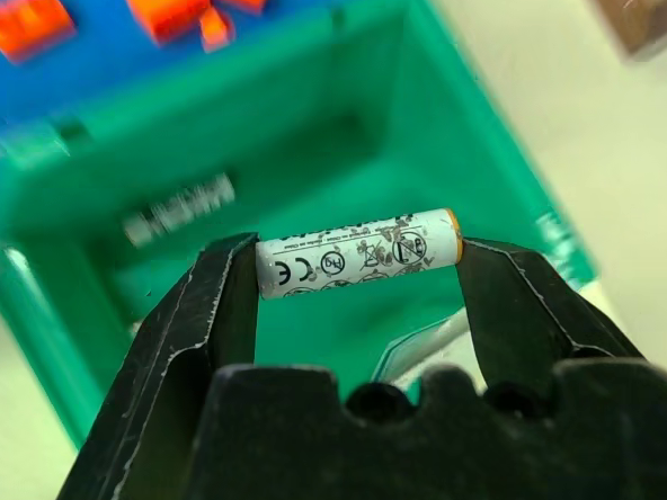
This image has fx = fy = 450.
* **estimated 3D distance, the spot at (521,431) to the spot at (95,39):** 21.7 cm
* **the spot at (17,151) to the spot at (183,342) dist:** 8.9 cm
* **the spot at (17,151) camera range:** 11.3 cm
* **depth to the spot at (68,14):** 18.7 cm
* **which farther the spot at (521,431) vs the spot at (534,79):** The spot at (534,79)
